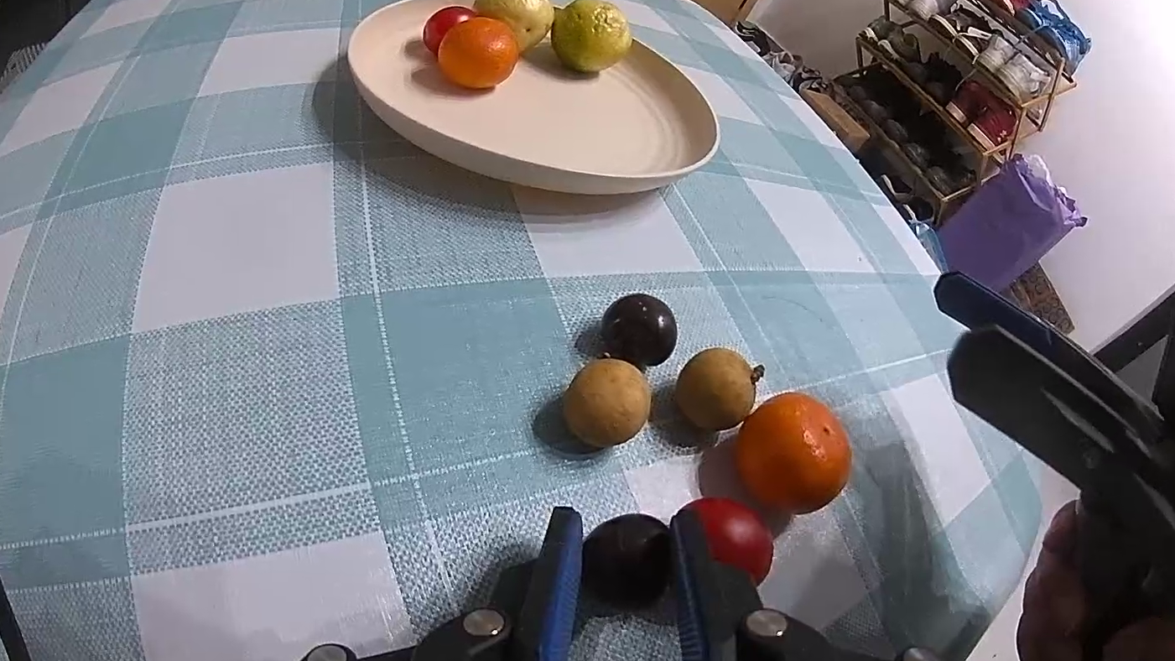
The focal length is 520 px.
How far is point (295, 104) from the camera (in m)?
0.18
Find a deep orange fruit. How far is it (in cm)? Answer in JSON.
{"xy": [795, 453], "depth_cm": 15.1}
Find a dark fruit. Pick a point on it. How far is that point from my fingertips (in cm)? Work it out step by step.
Where the fingertips would meet: at (625, 525), depth: about 13.1 cm
Dark fruit: at (636, 325), depth: about 16.4 cm
Forward = object depth - fingertip depth = 16.4 - 13.1 = 3.3 cm
Right of the fingertips: about 0.3 cm
Down from the fingertips: about -5.6 cm
Total distance = sqrt(forward^2 + right^2 + down^2) = sqrt(3.3^2 + 0.3^2 + (-5.6)^2) = 6.5 cm
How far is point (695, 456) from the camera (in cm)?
17.2
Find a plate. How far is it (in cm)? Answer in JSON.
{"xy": [627, 127], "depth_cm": 25.7}
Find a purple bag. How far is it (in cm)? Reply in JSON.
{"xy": [1018, 215], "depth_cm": 107.6}
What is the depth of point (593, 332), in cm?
18.0
